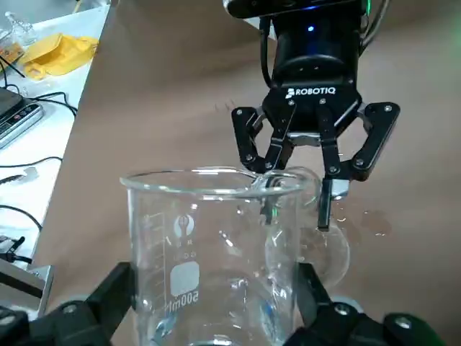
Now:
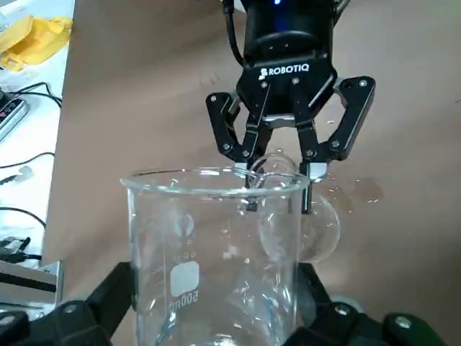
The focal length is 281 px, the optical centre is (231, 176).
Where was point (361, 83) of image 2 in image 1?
[386, 108]
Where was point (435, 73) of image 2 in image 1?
[442, 120]
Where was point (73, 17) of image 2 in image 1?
[99, 38]
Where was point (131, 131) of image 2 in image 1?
[142, 145]
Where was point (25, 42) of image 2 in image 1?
[50, 55]
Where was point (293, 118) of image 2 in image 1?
[318, 135]
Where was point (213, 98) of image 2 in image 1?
[239, 111]
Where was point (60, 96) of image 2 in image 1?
[76, 105]
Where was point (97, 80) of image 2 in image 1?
[115, 95]
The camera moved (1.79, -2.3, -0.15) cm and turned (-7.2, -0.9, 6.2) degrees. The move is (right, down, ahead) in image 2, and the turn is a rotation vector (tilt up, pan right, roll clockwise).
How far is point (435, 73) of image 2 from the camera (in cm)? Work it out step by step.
Match in image 1: (442, 120)
Lens distortion: small
Corrected for the turn = (442, 120) rotated by (7.2, 0.9, -6.2) degrees = (448, 57)
Disparity in y = 57 - 73 = -16 px
Pixels from centre = 57 - 176 = -119 px
Depth = (focal length · move down - pixels from centre · move ahead) / disparity = (281 · (-2.3) - (-119) · (-0.15)) / (-16) = (-646.3 - 17.85) / (-16) = -664.15 / (-16) = 41.5 cm
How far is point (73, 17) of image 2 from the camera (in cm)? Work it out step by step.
Match in image 1: (99, 38)
Lens distortion: small
Corrected for the turn = (99, 38) rotated by (7.2, 0.9, -6.2) degrees = (78, 9)
Disparity in y = 9 - 17 = -8 px, too small to triangulate
Depth ≈ 83.2 cm
